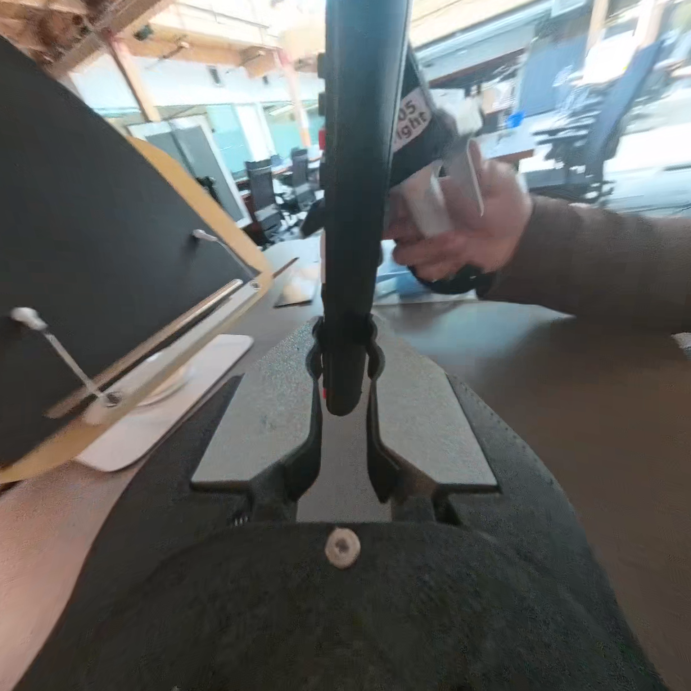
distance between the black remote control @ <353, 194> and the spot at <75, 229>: 310 millimeters
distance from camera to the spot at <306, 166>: 3685 millimeters
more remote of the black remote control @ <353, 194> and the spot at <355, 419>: the spot at <355, 419>
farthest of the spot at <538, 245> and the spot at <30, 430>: the spot at <538, 245>
